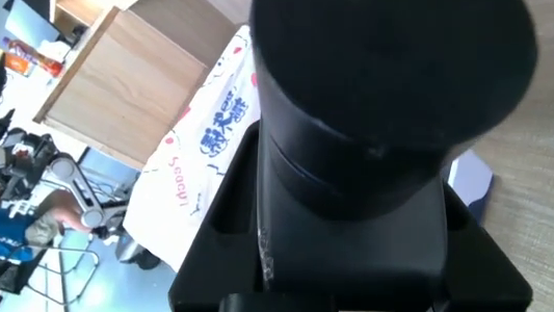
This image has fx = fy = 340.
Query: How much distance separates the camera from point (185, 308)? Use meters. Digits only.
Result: 0.069
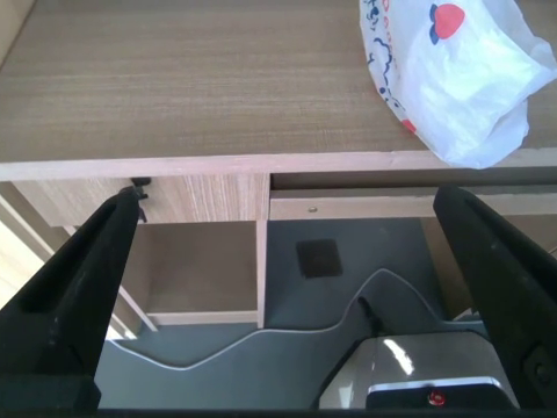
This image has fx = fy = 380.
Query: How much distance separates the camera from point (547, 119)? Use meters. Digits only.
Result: 0.434
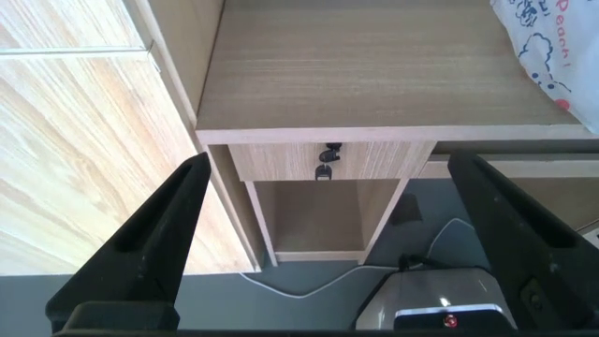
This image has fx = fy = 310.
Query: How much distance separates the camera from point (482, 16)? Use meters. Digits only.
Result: 0.508
